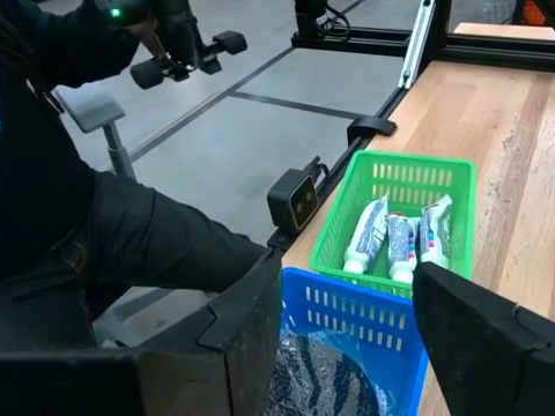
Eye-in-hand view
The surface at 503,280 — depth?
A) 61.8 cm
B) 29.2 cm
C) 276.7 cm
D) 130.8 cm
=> B
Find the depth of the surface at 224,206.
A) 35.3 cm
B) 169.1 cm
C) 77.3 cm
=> B
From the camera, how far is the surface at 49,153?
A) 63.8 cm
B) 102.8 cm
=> A
